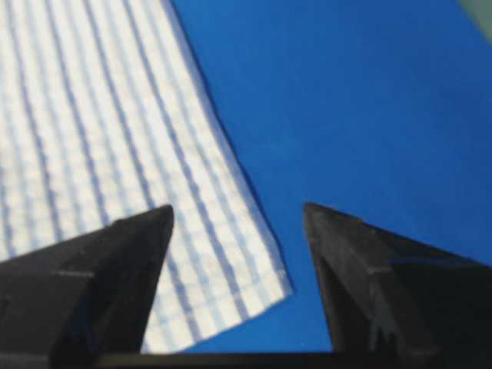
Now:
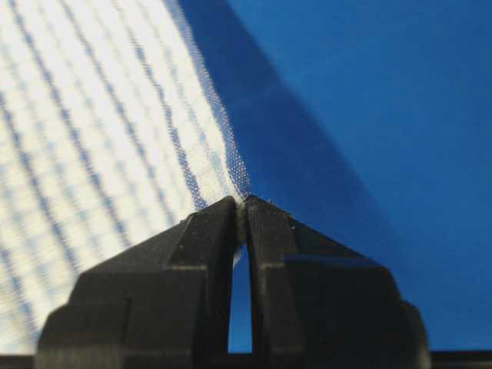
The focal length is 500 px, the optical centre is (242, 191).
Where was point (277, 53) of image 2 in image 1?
[278, 121]
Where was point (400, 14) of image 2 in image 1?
[381, 97]
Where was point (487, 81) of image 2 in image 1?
[448, 157]
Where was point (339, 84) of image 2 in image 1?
[327, 151]
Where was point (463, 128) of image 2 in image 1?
[426, 194]
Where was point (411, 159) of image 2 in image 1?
[382, 216]
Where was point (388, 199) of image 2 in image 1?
hidden
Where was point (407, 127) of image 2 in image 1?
[381, 190]
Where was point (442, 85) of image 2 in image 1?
[411, 158]
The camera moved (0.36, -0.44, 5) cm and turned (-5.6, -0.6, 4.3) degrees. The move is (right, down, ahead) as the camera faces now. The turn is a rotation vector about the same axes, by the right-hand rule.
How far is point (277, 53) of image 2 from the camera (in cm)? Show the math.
Same point in image 1: (278, 121)
Lens distortion: small
Corrected for the turn = (278, 121) rotated by (5.6, 0.6, -4.3) degrees = (277, 68)
Parallax in y = 68 - 53 = 15 px
Pixels from centre = 68 - 191 = -123 px
Depth = (focal length · move down - pixels from centre · move ahead) / parallax = (500 · (-0.44) - (-123) · 5) / 15 = (-220 - (-615)) / 15 = 395 / 15 = 26.3 cm
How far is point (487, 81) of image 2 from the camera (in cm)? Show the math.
Same point in image 1: (448, 157)
Lens distortion: small
Corrected for the turn = (448, 157) rotated by (5.6, 0.6, -4.3) degrees = (452, 91)
Parallax in x = 452 - 487 = -35 px
Pixels from centre = 452 - 242 = 210 px
Depth = (focal length · move right - pixels from centre · move ahead) / parallax = (500 · 0.36 - 210 · 5) / (-35) = (180 - 1050) / (-35) = -870 / (-35) = 24.9 cm
